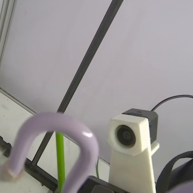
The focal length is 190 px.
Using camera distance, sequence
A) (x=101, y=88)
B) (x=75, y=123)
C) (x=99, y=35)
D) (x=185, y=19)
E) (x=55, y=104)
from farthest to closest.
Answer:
(x=55, y=104) > (x=101, y=88) > (x=185, y=19) > (x=99, y=35) > (x=75, y=123)

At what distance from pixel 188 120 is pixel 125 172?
1.741ft

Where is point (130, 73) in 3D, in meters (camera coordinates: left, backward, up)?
(-0.102, -0.648, 0.068)

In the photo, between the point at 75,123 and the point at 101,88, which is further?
the point at 101,88

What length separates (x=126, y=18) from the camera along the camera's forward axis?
59.5 cm

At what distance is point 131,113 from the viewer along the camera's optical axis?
8.06 inches

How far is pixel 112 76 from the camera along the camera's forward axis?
66.3 centimetres

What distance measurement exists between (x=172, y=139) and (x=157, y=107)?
129mm

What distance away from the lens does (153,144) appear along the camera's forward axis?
20.3 centimetres

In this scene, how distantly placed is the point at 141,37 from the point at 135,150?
48.0cm

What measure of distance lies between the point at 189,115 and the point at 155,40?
0.813 feet

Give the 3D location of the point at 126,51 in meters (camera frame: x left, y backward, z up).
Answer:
(-0.087, -0.628, 0.127)

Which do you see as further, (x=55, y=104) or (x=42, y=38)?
(x=55, y=104)

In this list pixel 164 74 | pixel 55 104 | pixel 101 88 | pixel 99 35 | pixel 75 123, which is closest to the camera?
pixel 75 123

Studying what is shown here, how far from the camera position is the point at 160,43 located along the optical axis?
60.2 centimetres

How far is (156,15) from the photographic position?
22.78 inches

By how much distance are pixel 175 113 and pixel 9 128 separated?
1.788 ft

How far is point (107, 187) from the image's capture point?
0.648 ft

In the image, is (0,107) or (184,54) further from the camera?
(0,107)

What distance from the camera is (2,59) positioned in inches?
28.69

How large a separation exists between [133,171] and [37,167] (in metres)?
0.400

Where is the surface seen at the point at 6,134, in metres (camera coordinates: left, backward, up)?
(0.292, -0.572, -0.114)

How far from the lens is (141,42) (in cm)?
61.0
